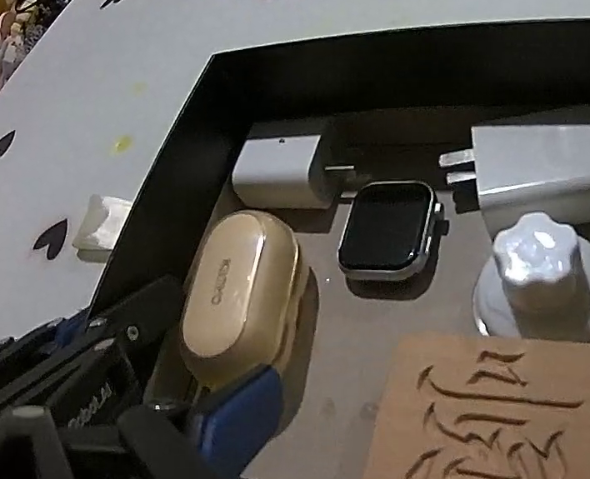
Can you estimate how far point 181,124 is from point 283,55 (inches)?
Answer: Approx. 2 in.
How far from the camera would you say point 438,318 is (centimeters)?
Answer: Approx. 24 cm.
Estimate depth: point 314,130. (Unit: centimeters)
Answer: Approx. 29 cm.
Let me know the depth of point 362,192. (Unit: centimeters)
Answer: Approx. 27 cm.
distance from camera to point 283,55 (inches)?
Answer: Approx. 11 in.
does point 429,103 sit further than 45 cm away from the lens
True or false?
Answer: False.
